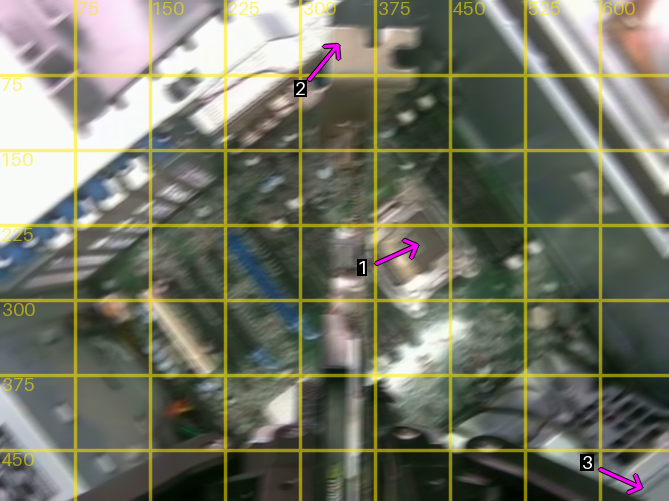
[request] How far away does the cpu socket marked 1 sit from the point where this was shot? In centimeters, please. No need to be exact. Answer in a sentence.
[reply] The distance between the camera and the cpu socket marked 1 comes out to 38 cm.
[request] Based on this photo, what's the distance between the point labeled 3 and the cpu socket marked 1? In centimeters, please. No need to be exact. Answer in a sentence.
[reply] The distance from the point labeled 3 to the cpu socket marked 1 is 23 cm.
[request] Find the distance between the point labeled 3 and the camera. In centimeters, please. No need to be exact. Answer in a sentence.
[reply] The estimated depth of the point labeled 3 from the camera is 31 cm.
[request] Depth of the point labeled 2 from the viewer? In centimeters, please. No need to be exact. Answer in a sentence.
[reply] Along the camera's viewing axis, the point labeled 2 is 12 cm out.
